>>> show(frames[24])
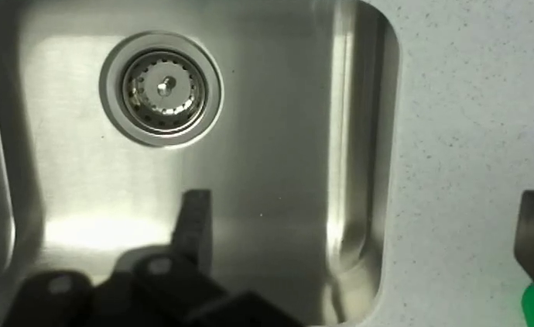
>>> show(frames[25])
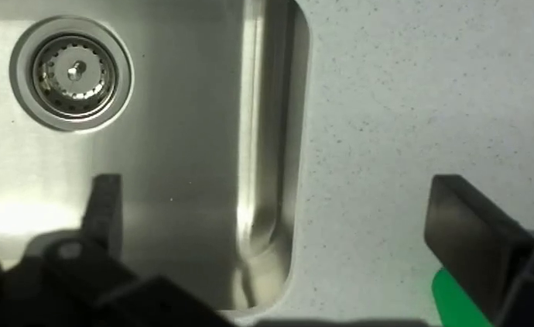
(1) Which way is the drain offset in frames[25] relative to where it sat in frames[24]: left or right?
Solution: left
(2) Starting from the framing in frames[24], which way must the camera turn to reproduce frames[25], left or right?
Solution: right
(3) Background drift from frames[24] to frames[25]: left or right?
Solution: left
